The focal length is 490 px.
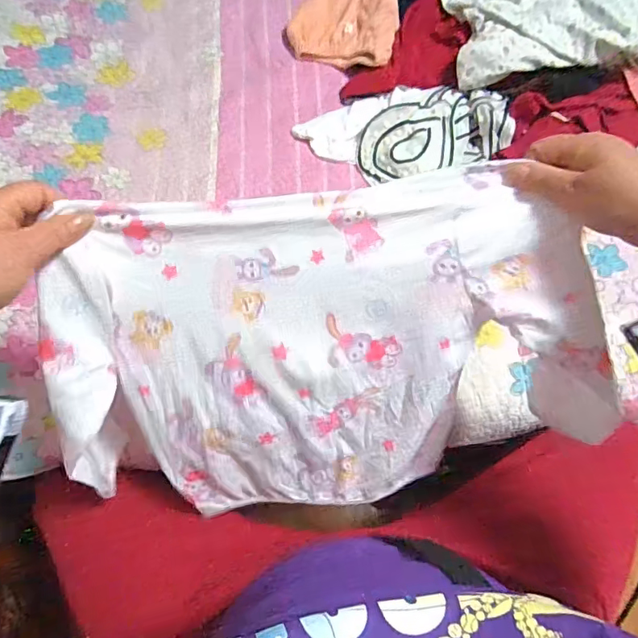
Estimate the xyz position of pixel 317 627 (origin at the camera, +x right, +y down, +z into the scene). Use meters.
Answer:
(-0.001, 0.180, 0.275)

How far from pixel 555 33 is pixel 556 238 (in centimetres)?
48.8

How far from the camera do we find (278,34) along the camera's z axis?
865mm

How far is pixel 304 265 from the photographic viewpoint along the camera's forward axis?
0.41 m

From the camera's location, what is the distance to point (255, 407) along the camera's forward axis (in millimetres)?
460

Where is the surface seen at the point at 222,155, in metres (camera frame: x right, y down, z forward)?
(-0.148, -0.248, 0.756)

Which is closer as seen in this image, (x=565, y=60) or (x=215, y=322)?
(x=215, y=322)

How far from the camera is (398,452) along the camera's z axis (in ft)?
1.64

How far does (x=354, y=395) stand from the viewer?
469 mm

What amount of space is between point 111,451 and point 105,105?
55.0 centimetres

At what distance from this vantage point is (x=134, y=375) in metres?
0.43

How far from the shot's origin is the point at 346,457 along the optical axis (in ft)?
1.69

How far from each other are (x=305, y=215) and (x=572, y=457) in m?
0.53

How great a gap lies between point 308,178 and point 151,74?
0.32 metres

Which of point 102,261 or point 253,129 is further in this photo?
point 253,129

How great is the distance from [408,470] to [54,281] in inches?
15.31

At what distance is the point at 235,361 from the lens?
1.428 feet

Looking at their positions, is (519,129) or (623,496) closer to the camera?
(623,496)

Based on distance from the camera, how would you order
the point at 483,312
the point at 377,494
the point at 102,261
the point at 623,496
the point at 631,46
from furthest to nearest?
the point at 631,46 > the point at 623,496 > the point at 377,494 > the point at 483,312 > the point at 102,261

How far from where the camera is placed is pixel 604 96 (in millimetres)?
745

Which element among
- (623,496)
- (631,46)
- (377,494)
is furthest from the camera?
(631,46)

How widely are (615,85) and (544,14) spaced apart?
0.15 meters

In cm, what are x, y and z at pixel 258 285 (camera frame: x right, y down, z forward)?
(-5.0, -2.7, 41.0)
